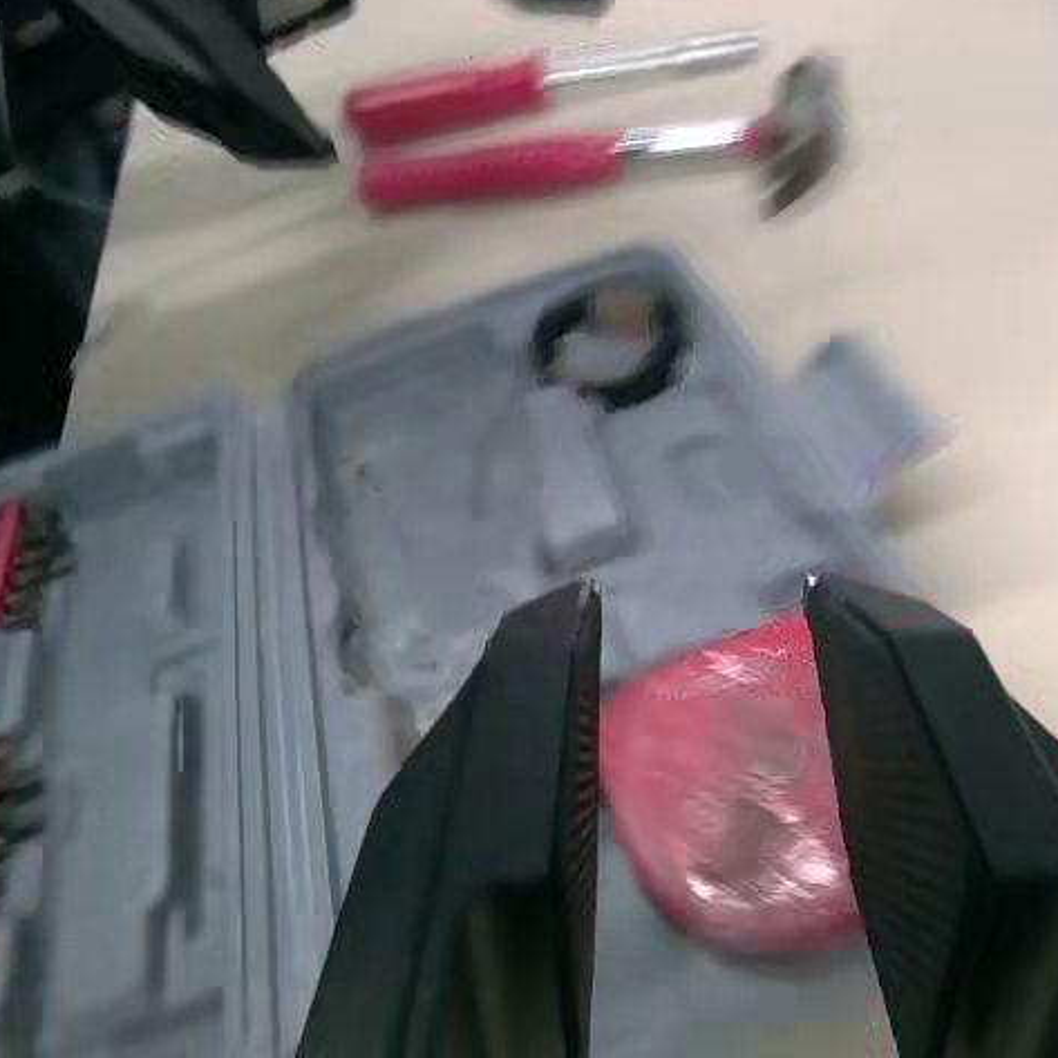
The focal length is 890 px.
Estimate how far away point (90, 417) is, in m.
0.29
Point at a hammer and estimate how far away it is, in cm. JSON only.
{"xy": [790, 139], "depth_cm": 29.9}
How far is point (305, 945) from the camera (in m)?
0.15
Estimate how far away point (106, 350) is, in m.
0.32
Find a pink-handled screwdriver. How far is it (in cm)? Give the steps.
Position in the image: (408, 108)
Edge pixels: (347, 120), (757, 41)
Apparent span = sqrt((757 - 347)^2 + (120 - 41)^2) = 418 px
Physical span ≈ 17.5 cm
Distance from the camera = focal length * physical span / apparent span = 890 * 17.5 / 418 = 37.3 cm
